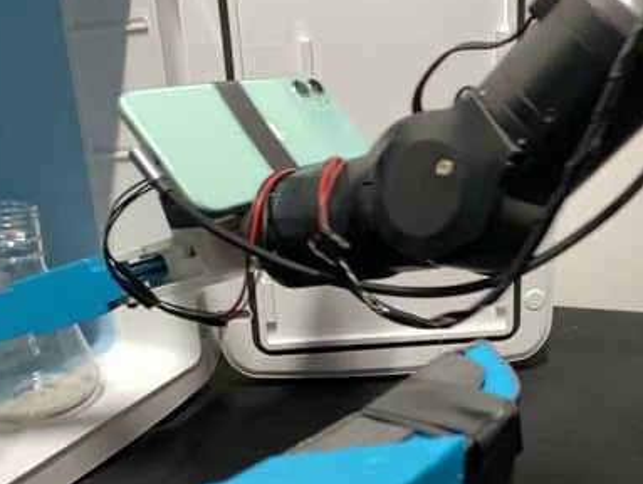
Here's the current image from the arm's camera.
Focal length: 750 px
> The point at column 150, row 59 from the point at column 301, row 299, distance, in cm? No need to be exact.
20
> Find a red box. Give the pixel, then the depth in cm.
not found
